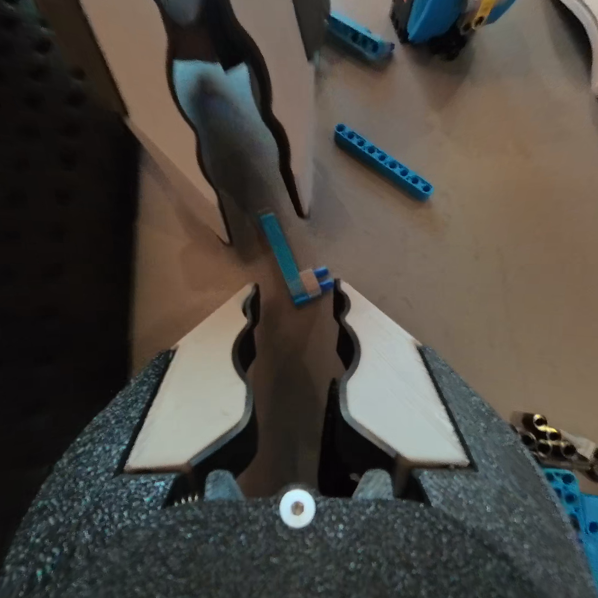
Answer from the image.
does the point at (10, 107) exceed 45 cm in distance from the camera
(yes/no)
no

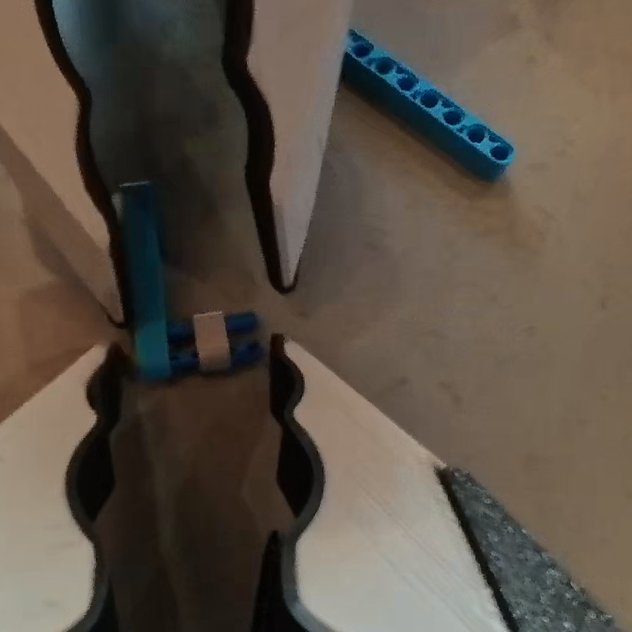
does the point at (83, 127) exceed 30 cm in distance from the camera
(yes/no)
no

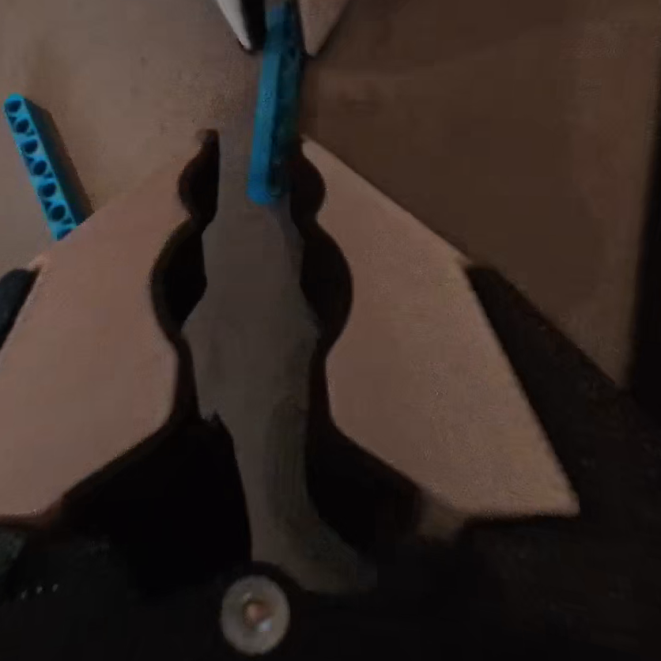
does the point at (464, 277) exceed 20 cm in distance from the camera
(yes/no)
no

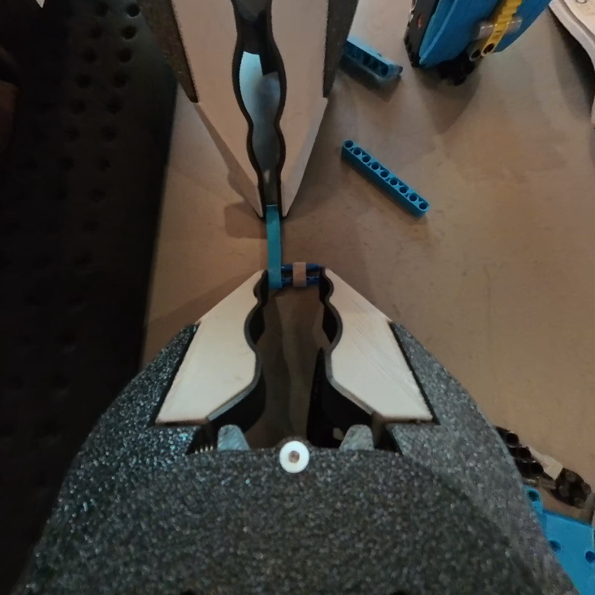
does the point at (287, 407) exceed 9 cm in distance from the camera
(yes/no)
yes

